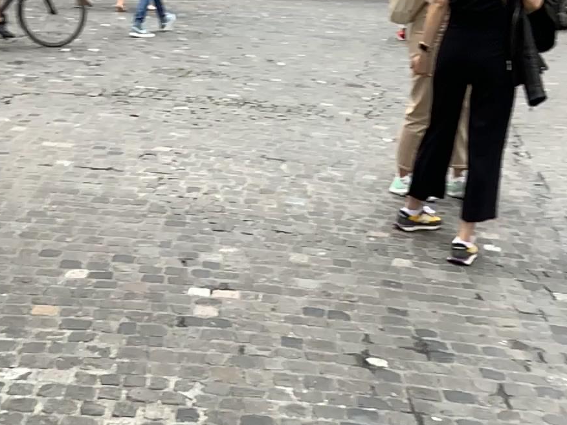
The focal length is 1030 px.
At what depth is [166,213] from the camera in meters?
4.83

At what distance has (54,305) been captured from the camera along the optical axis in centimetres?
368

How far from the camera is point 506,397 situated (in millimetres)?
3315

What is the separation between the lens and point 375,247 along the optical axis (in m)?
4.62

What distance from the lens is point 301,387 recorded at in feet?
10.6

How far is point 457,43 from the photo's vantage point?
445cm

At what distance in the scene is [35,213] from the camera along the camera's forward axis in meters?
4.71

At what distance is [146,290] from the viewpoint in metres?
3.89

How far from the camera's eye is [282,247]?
451 cm
